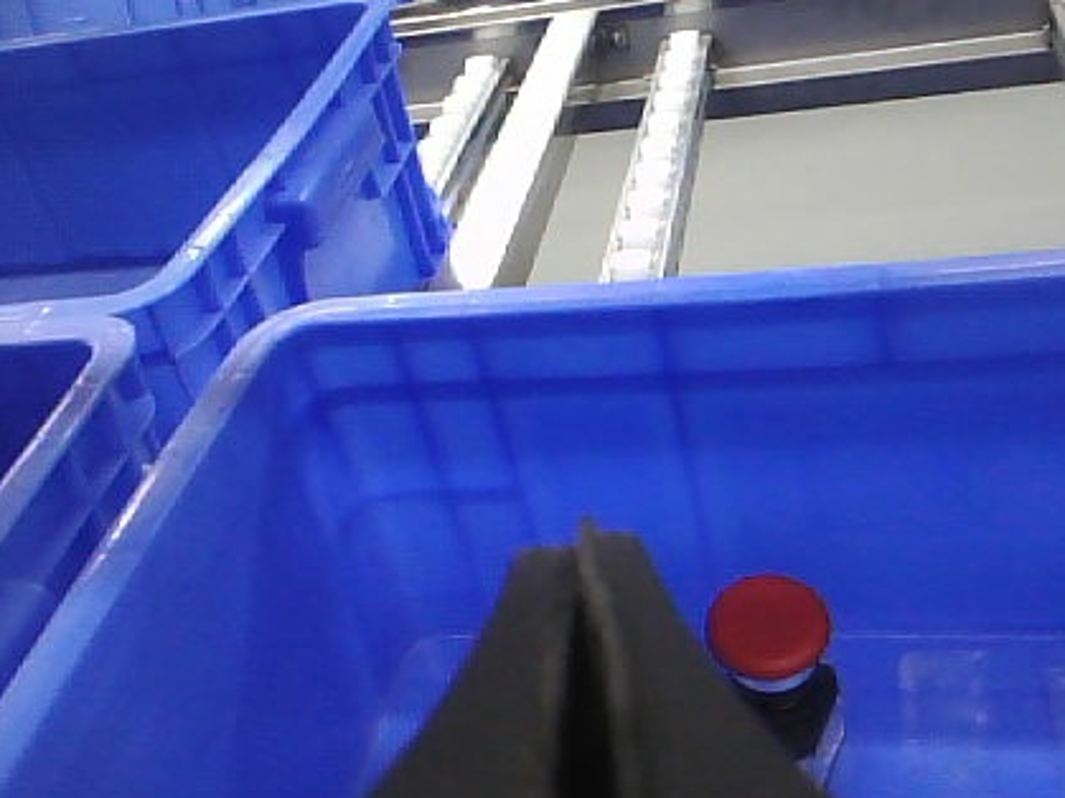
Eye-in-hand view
Input: From the camera, how far is the dark red button near <768, 628>? Use centimetres. Roughly is fine. Don't use digits.
Output: Thirty-nine centimetres
Input: Estimate the dark red button near <768, 628>'s real width, not how big it looks in the image. Use centimetres. Roughly is fine. Don't use digits.
Output: Four centimetres
